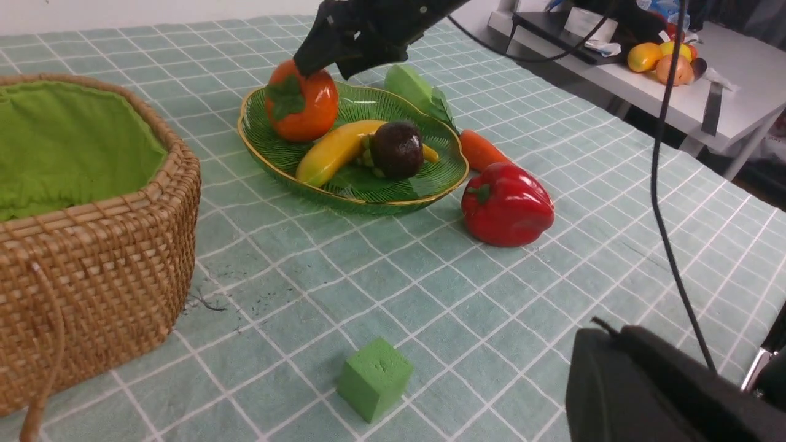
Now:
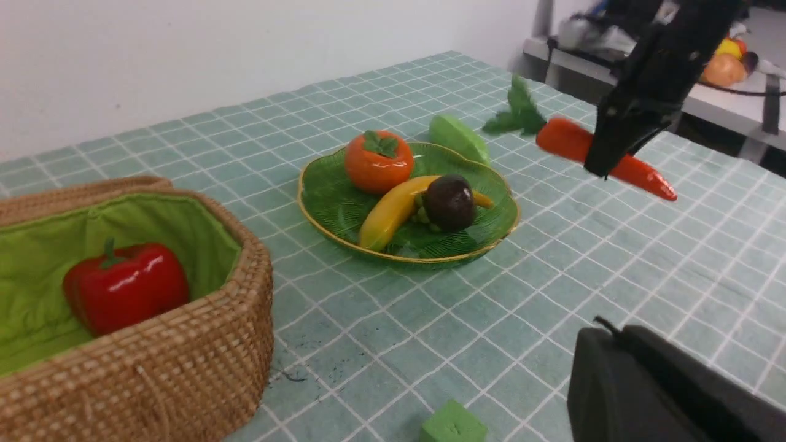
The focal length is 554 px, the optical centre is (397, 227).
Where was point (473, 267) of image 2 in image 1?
[414, 217]
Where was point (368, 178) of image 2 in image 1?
[316, 114]
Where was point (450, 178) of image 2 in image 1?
[401, 124]
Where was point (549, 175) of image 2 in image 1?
[499, 141]
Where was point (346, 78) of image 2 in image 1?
[302, 15]
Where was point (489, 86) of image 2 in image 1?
[450, 48]
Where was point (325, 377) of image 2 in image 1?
[248, 309]
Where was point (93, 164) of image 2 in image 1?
[10, 61]
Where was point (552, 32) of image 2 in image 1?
[519, 8]
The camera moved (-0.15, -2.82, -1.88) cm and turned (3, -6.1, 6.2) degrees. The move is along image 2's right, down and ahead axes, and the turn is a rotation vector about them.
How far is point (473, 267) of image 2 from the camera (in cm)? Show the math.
In image 1: (414, 217)
Lens distortion: small
Without the rotation = (414, 217) rotated by (-3, 6.1, -6.2) degrees = (474, 241)
Parallax in y = 241 − 267 = -26 px
Pixels from centre = 241 − 227 = 14 px
Depth = (focal length × move down − pixels from centre × move ahead) / parallax = (554 × (-2.82) − 14 × (-1.88)) / (-26) = (-1562.28 − (-26.32)) / (-26) = -1535.96 / (-26) = 59.1 cm
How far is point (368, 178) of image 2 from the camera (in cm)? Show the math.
In image 1: (316, 114)
Lens distortion: small
Without the rotation = (316, 114) rotated by (-3, 6.1, -6.2) degrees = (366, 151)
Parallax in y = 151 − 178 = -27 px
Pixels from centre = 151 − 227 = -76 px
Depth = (focal length × move down − pixels from centre × move ahead) / parallax = (554 × (-2.82) − (-76) × (-1.88)) / (-27) = (-1562.28 − 142.88) / (-27) = -1705.16 / (-27) = 63.2 cm
